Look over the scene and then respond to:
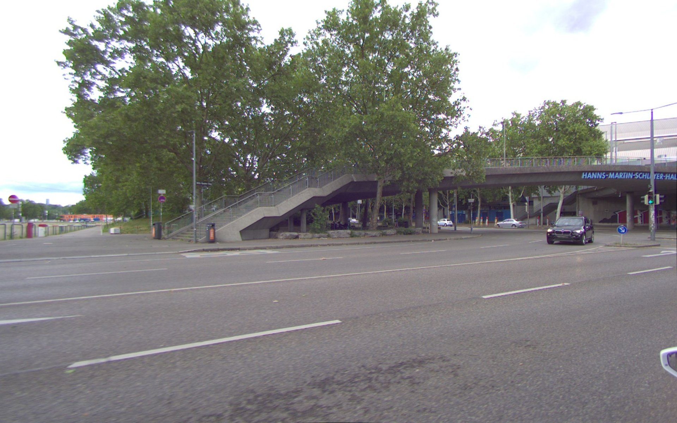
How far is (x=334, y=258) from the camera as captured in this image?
1154cm

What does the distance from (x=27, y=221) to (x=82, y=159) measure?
7.29 m

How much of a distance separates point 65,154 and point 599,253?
32838 mm

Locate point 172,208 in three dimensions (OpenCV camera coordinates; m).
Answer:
(-21.91, -0.75, 45.15)

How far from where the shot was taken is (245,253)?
44.2 feet

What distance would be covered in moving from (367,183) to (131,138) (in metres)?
18.0

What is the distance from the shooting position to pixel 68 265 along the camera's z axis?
384 inches

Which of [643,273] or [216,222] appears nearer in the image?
[643,273]

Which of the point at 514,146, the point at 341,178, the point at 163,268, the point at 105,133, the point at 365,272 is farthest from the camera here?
the point at 514,146

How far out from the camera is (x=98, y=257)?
1213cm

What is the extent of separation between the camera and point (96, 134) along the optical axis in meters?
18.9

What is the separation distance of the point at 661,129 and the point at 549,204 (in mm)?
34570

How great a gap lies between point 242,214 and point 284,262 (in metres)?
11.2

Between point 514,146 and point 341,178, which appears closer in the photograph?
point 341,178

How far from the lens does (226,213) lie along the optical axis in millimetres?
22974

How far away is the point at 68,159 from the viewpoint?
25195 mm

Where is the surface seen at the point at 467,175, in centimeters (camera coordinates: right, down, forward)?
(992, -291, 2718)

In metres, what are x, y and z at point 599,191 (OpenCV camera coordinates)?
(42.54, -3.48, 57.15)

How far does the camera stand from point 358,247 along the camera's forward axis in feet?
52.5

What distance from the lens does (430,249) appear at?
50.7 ft

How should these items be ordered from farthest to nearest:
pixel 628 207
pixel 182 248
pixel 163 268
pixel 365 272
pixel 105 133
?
1. pixel 628 207
2. pixel 105 133
3. pixel 182 248
4. pixel 163 268
5. pixel 365 272

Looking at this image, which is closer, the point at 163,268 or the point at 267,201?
the point at 163,268

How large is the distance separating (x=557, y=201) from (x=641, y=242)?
45862mm
